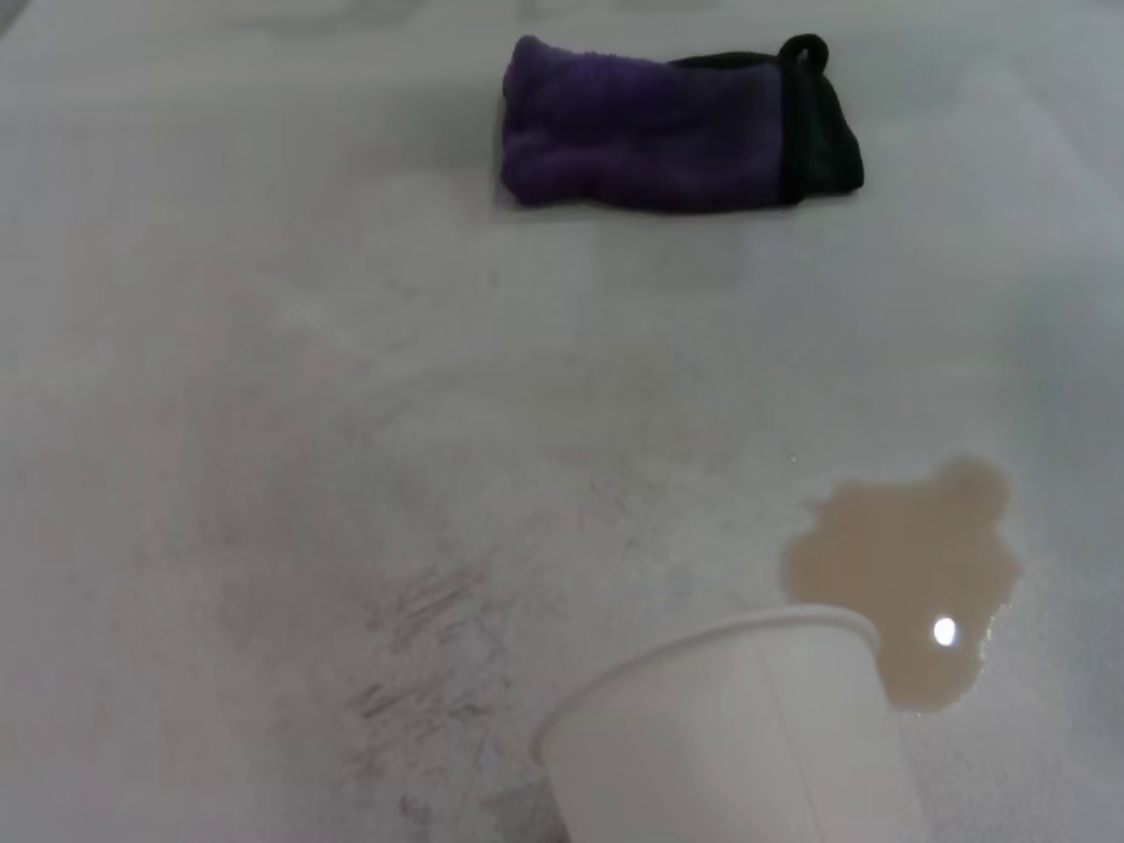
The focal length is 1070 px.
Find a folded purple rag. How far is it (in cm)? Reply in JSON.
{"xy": [677, 127], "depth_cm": 39.9}
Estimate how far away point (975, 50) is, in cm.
45.0
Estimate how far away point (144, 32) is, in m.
0.53
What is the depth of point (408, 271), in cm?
39.0
